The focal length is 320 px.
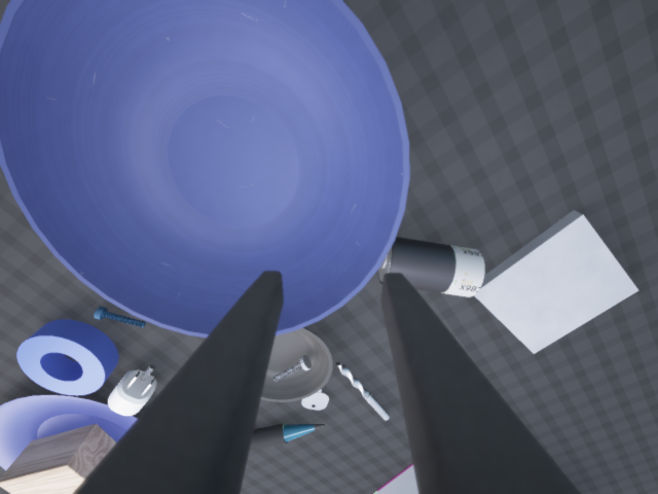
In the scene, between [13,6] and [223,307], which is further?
[223,307]

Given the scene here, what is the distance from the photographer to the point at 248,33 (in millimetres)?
155

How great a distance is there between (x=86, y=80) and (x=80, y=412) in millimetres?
292

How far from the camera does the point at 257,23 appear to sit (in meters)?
0.150

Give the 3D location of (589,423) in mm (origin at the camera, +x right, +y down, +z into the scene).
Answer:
(259, 175, 314)

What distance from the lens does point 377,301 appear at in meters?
0.246

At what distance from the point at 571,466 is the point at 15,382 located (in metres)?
0.565

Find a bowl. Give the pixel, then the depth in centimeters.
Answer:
(204, 150), 19.1 centimeters

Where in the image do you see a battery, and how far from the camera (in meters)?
(435, 267), 0.197 meters

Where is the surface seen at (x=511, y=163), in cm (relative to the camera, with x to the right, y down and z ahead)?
(11.6, -5.3, 19.9)

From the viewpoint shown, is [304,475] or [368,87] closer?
[368,87]

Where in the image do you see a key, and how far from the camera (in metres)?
(317, 400), 0.293 metres

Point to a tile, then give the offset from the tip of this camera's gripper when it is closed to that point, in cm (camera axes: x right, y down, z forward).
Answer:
[555,283], offset (16.4, 1.2, 11.9)

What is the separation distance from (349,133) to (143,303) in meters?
0.160

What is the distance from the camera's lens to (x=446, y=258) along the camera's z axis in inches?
7.84

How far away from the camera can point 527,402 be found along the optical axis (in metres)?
0.300

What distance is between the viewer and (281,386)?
0.895 ft

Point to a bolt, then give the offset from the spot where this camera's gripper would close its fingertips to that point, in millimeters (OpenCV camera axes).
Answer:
(303, 363), offset (-22, 80, 144)

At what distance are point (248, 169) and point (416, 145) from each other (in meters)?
0.106

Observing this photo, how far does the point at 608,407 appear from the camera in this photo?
0.303 metres

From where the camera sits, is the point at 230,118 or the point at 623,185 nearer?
the point at 230,118

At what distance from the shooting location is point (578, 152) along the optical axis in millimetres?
197
